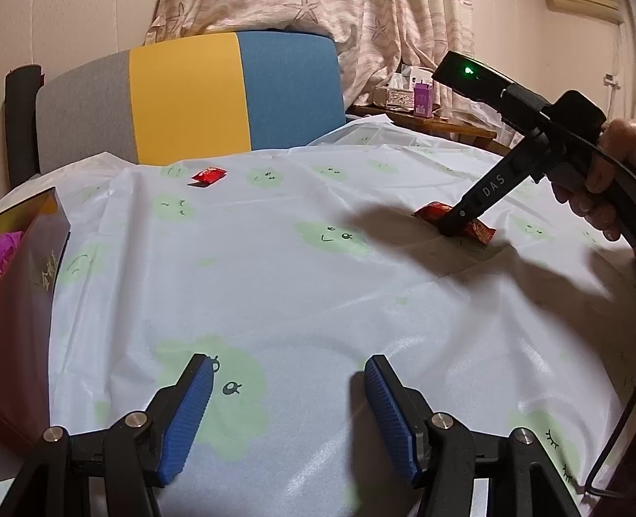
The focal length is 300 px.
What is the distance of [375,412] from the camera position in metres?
0.10

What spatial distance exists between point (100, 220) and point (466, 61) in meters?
0.35

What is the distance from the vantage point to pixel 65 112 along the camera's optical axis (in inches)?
24.98

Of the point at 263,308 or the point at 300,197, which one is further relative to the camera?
the point at 300,197

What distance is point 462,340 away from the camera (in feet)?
0.48

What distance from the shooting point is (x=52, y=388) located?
0.10m

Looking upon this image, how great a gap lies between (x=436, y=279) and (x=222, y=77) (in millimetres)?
961

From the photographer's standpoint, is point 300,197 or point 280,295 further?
point 300,197

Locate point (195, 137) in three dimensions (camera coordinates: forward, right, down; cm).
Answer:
(85.6, -38.2, -39.8)

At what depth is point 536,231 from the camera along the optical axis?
0.29 metres

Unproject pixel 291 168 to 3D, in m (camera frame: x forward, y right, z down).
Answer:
(0.391, -0.034, -0.121)

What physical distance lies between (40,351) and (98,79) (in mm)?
1012

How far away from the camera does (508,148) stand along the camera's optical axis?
54.79 inches

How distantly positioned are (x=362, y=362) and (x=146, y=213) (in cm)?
24.2

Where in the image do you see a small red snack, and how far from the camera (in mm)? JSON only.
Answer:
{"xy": [208, 175], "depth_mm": 338}

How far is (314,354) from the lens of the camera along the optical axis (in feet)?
0.44

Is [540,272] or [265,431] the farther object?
[540,272]

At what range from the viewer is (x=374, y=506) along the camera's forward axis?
76mm
